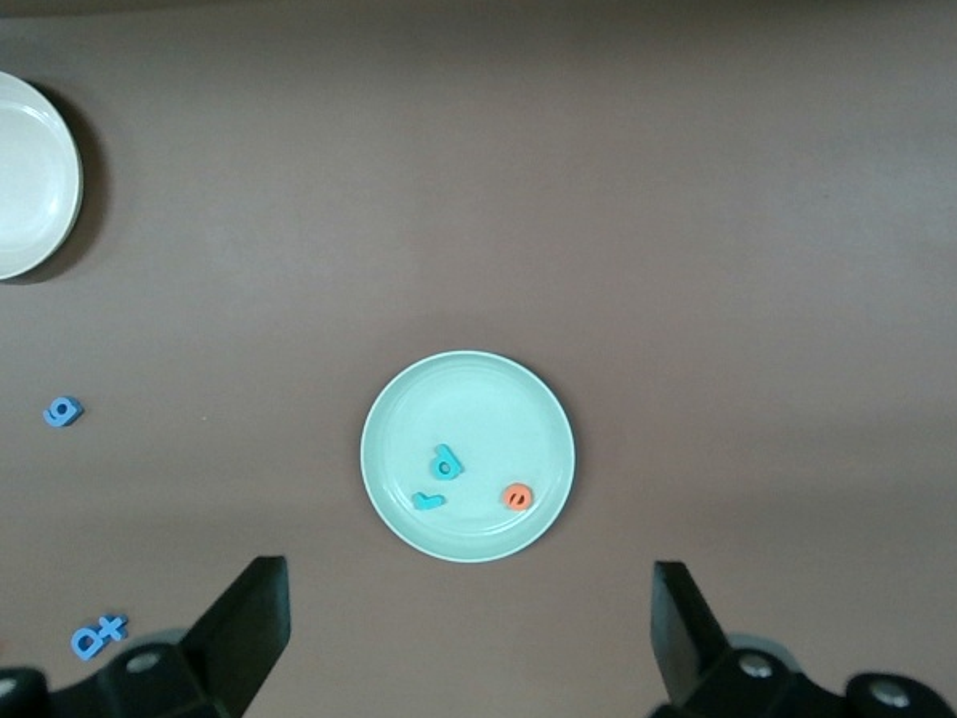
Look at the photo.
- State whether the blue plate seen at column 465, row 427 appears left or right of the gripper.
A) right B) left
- B
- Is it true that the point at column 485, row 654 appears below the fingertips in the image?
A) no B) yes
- B
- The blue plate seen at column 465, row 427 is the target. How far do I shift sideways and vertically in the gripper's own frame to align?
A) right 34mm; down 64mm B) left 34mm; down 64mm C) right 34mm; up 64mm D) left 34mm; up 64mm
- B
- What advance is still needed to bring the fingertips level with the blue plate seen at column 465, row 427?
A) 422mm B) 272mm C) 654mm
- A
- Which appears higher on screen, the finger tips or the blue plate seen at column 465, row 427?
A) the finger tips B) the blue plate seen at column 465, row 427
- B
